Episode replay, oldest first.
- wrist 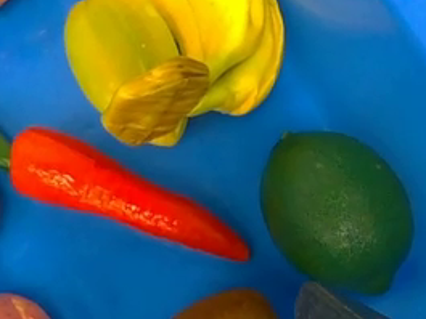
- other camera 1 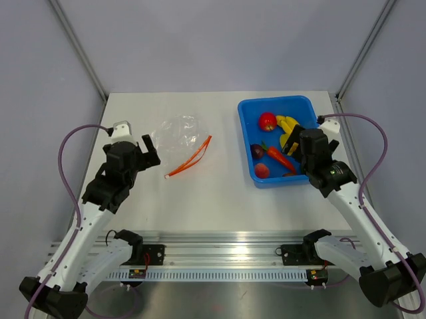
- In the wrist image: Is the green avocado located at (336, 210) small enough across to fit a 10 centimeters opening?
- yes
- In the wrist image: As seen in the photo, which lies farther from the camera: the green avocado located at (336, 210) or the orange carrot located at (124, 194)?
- the orange carrot
